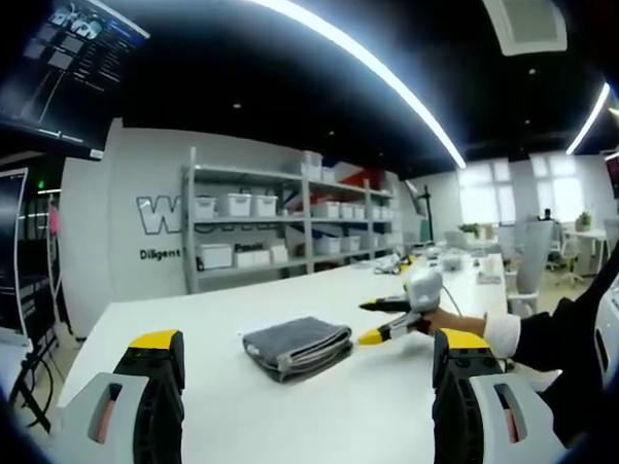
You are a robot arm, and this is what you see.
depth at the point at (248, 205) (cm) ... 239.8
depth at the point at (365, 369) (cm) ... 34.3
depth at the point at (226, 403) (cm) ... 24.8
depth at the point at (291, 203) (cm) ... 361.0
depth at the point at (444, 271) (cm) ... 110.1
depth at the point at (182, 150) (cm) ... 249.7
